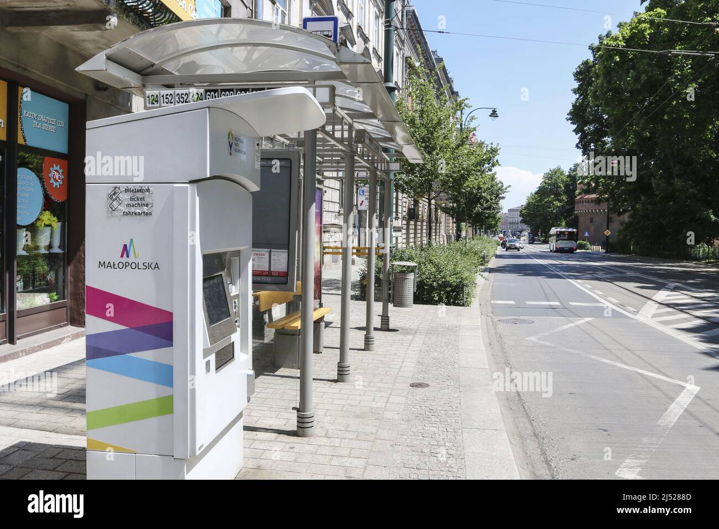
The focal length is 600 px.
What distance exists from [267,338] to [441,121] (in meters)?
12.7

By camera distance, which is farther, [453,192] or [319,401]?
[453,192]

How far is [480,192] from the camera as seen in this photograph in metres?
34.4

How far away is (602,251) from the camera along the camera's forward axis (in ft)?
246

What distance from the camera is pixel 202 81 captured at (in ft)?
16.0

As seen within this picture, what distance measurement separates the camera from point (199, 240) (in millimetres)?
3250

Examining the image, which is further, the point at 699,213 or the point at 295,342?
the point at 699,213

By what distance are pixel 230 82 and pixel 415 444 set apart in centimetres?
335

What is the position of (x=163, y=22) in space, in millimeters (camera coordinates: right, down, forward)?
(-2934, -3622, 8961)

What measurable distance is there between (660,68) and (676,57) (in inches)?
37.1

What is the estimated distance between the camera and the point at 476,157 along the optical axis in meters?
23.2

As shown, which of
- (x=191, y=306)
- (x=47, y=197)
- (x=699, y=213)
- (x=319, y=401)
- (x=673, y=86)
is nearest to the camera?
(x=191, y=306)

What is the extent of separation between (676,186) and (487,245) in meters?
12.1

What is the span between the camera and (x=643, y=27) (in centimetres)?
2702

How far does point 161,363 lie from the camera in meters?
3.29

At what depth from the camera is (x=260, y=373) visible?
738 cm

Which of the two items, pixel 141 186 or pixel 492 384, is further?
pixel 492 384

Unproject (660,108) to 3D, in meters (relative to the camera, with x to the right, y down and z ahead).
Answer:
(13.92, -7.22, 27.61)

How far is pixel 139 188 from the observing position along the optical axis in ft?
10.7

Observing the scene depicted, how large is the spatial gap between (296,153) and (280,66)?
88cm

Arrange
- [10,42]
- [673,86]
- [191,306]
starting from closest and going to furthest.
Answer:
[191,306] < [10,42] < [673,86]

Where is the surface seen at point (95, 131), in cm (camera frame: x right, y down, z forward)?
(-146, -73, 331)

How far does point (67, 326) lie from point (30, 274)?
1115mm
